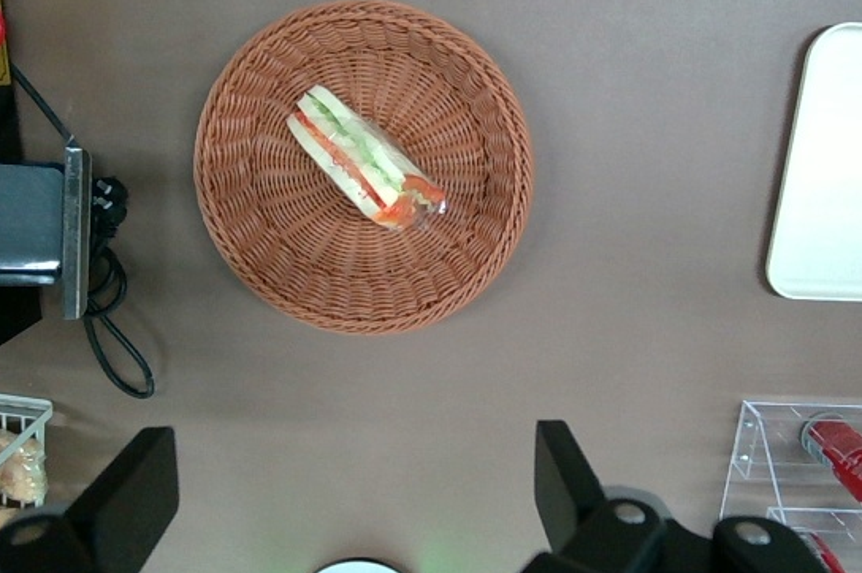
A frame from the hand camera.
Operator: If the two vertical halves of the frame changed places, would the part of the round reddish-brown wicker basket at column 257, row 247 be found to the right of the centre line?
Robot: yes
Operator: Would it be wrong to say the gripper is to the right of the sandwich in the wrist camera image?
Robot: no
